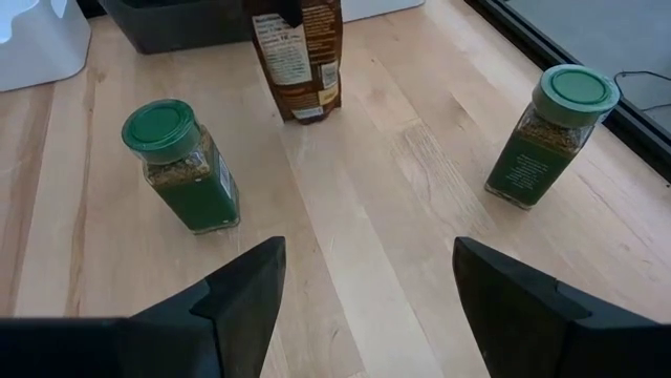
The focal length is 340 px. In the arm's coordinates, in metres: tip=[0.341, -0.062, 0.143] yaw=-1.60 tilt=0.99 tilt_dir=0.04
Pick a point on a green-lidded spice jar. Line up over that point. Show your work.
Green-lidded spice jar: at (577, 95)
Going straight down, the gripper lands at: (374, 347)
Error right in the picture ≈ 0.130 m
Error up in the picture ≈ 0.117 m
Picture right, in the arm's axes = (cos(yaw), sin(yaw)) = (cos(-1.60), sin(-1.60)) = (-0.029, -1.000)
Picture up, in the arm's axes = (-sin(yaw), cos(yaw)) = (1.000, -0.029)
Move = error right · picture right + error up · picture up = 0.130 · (-0.029, -1.000) + 0.117 · (1.000, -0.029) = (0.113, -0.133) m
New position = tip + move = (0.341, -0.062) + (0.113, -0.133) = (0.454, -0.195) m
Length of the move = √(0.113² + (-0.133)²) = 0.175 m
Already lined up (within 0.02 m)? 0.175 ≥ 0.02, so no
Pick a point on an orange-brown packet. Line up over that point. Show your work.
Orange-brown packet: at (297, 25)
Going straight down, the gripper lands at: (374, 347)
Error right in the picture ≈ -0.046 m
Error up in the picture ≈ 0.208 m
Picture right, in the arm's axes = (cos(yaw), sin(yaw)) = (cos(-1.60), sin(-1.60)) = (-0.029, -1.000)
Picture up, in the arm's axes = (-sin(yaw), cos(yaw)) = (1.000, -0.029)
Move = error right · picture right + error up · picture up = -0.046 · (-0.029, -1.000) + 0.208 · (1.000, -0.029) = (0.209, 0.040) m
New position = tip + move = (0.341, -0.062) + (0.209, 0.040) = (0.550, -0.022) m
Length of the move = √(0.209² + 0.040²) = 0.213 m
Already lined up (within 0.02 m)? 0.213 ≥ 0.02, so no
